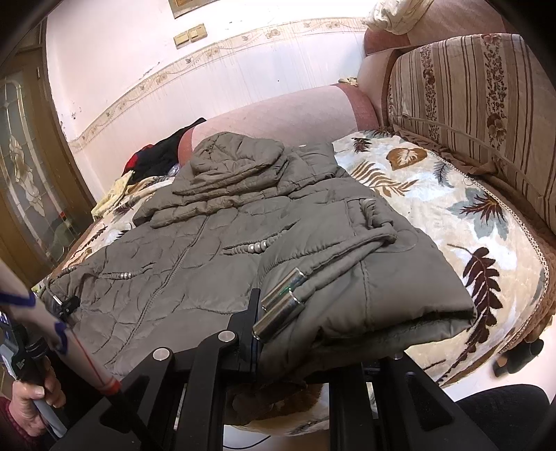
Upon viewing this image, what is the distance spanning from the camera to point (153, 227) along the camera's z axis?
0.416 metres

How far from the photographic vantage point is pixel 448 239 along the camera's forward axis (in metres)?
0.200

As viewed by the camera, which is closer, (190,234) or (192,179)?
(190,234)

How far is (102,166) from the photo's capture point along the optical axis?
3.302ft

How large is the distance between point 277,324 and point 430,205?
0.323 m

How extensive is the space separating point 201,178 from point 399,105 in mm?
664

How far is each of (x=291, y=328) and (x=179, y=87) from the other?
1178mm

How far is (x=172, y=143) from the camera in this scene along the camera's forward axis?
2.746ft

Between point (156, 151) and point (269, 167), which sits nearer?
point (269, 167)

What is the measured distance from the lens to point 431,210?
0.256m

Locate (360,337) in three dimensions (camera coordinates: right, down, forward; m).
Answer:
(0.028, 0.032, 0.061)

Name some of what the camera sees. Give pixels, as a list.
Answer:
- floral border strip (243, 38)
- striped floral sofa backrest (480, 104)

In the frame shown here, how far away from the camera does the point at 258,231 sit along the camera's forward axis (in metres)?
0.290

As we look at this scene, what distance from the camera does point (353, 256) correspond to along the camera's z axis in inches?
2.99

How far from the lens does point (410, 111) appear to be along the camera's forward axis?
18.65 inches

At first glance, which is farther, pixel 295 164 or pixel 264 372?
pixel 295 164

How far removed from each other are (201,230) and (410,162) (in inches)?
18.32

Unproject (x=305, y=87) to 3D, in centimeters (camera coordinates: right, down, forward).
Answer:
(14.6, -72.0, 82.0)
